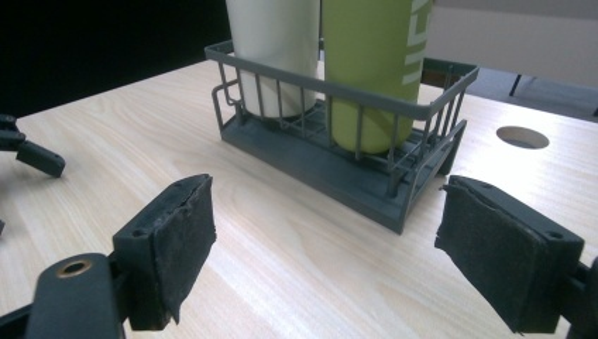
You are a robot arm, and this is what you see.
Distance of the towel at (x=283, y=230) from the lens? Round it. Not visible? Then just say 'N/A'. N/A
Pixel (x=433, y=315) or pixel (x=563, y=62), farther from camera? pixel (x=563, y=62)
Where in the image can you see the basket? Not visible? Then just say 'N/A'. (x=339, y=160)
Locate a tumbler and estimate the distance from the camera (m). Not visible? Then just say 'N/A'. (x=272, y=43), 0.25 meters
